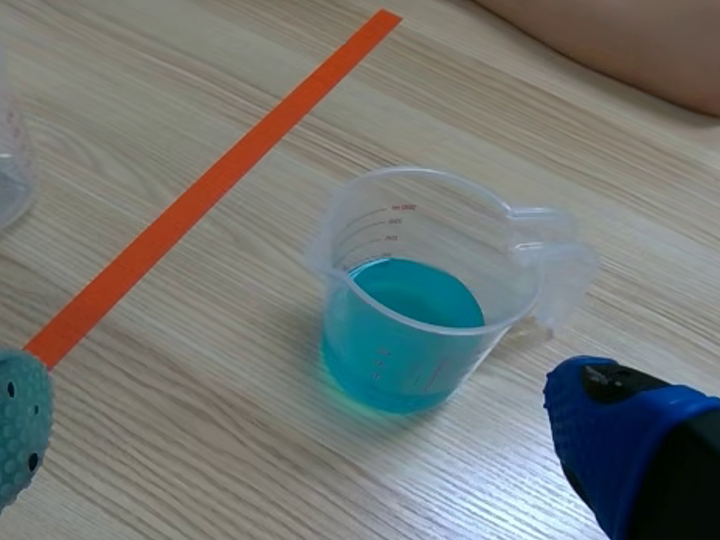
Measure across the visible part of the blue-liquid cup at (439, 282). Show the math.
True size ≈ 9.5 cm
Edge pixels: (367, 173), (487, 354)
Size in the image = sqrt((487 - 367)^2 + (354 - 173)^2) = 217 px
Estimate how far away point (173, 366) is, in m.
0.312
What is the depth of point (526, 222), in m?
0.284
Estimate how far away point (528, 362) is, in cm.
34.1
